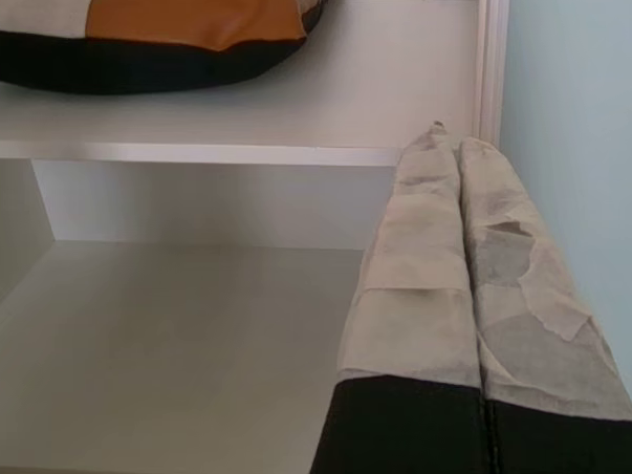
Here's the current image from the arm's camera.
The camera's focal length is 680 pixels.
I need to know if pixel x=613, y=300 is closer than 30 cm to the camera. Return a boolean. false
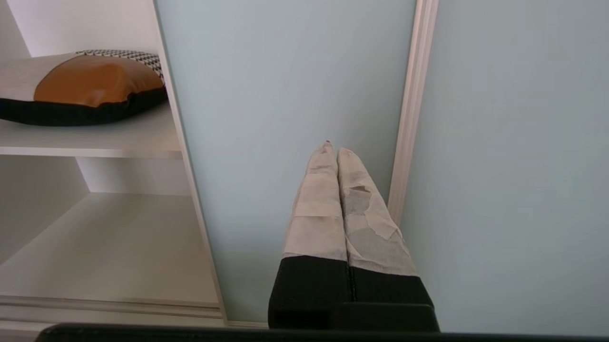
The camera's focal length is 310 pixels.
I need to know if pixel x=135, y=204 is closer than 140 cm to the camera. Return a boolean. true
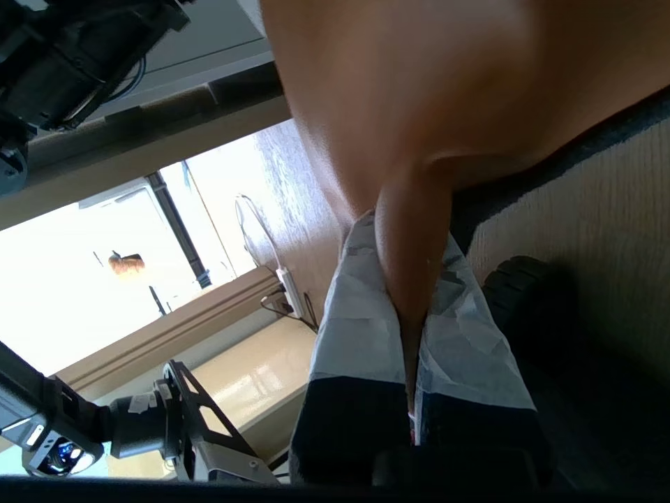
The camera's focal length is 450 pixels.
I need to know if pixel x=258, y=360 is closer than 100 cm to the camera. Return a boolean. false
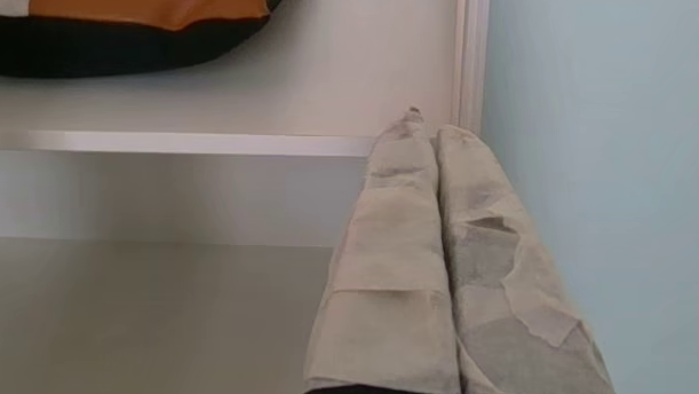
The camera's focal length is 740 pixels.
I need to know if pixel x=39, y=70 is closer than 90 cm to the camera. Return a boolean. true
